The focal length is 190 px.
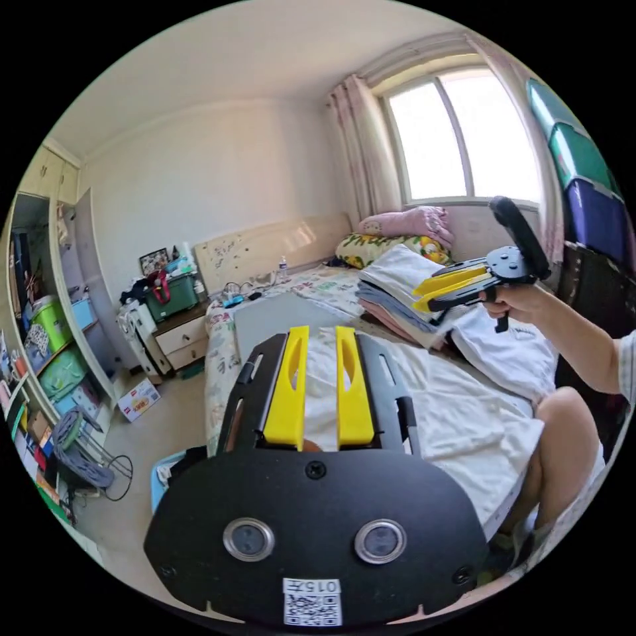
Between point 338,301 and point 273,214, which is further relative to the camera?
point 273,214

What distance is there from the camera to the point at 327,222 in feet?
9.16

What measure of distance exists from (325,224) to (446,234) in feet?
6.09

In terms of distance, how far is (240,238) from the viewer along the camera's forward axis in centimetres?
223.2

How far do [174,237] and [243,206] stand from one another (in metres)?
1.02

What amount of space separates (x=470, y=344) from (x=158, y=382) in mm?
2744

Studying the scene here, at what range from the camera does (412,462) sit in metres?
0.05

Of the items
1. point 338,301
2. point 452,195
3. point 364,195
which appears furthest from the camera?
point 364,195

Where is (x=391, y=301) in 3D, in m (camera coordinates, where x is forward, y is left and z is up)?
(0.826, -0.338, 0.102)

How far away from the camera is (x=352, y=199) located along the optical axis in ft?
8.55

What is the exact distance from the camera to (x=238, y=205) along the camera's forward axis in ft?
6.85

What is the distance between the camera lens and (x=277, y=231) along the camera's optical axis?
8.057 ft

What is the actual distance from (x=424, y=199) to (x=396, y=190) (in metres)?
0.42

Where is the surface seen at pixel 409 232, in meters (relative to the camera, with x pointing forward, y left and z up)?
(1.657, -0.925, 0.929)

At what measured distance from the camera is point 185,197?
5.497 feet

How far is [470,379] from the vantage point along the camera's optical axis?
46.2cm

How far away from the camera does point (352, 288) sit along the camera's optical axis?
1541 millimetres

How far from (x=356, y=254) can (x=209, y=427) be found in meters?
2.10

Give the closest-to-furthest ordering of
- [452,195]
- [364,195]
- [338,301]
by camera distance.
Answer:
[338,301] → [452,195] → [364,195]

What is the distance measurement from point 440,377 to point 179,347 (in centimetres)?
225.9

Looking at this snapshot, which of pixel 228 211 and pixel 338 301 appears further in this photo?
pixel 228 211

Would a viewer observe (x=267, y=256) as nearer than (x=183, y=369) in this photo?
No

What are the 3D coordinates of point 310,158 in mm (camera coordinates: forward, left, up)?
(2295, 150, 2650)
